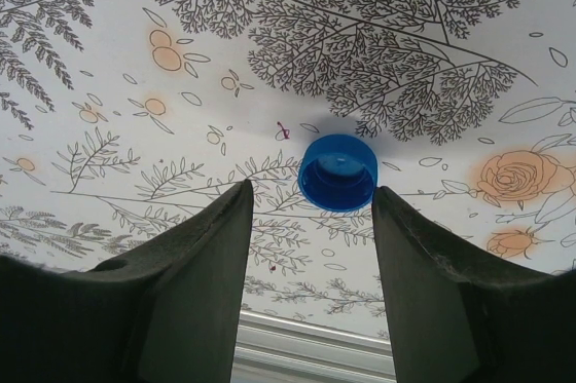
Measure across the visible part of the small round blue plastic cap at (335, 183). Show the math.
Physical size ≈ 3.2 cm
Edges: (327, 210), (351, 137)
Size in pixels = √((351 − 327)² + (210 − 137)²) = 77 px
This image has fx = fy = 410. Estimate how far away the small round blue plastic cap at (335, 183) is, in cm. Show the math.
Depth = focal length × physical size ÷ size in pixels = 410 × 3.2 ÷ 77 = 17.0 cm
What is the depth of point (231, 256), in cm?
11.0
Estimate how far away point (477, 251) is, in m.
0.086
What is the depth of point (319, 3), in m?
0.130
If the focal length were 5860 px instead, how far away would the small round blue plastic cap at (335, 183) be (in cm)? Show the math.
Depth = focal length × physical size ÷ size in pixels = 5860 × 3.2 ÷ 77 = 243.5 cm
